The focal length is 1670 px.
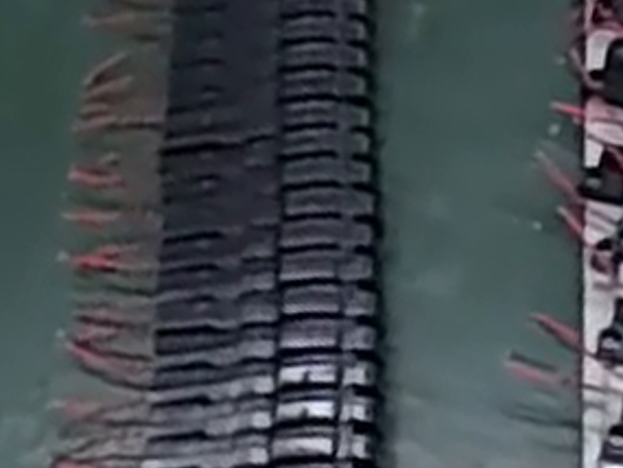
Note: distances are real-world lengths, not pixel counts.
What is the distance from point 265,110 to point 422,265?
40mm

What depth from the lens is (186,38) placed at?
0.320 meters

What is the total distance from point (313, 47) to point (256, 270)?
4.7 cm

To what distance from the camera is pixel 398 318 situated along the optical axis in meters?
0.297

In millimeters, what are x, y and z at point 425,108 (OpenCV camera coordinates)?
(22, -24, 319)

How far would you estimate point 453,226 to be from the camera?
0.304 metres

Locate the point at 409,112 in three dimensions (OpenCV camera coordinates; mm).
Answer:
(19, -23, 319)

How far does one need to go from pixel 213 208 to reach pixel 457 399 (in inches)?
2.16

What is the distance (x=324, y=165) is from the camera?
29.5 centimetres

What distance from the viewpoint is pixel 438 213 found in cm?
30.6

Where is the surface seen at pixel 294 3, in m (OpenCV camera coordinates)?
(-0.003, -0.044, 0.316)

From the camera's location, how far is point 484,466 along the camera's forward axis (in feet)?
0.912

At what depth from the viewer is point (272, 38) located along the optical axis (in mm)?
312

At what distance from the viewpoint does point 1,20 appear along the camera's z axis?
1.130ft

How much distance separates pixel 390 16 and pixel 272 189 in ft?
0.181

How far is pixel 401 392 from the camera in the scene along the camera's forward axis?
0.288m
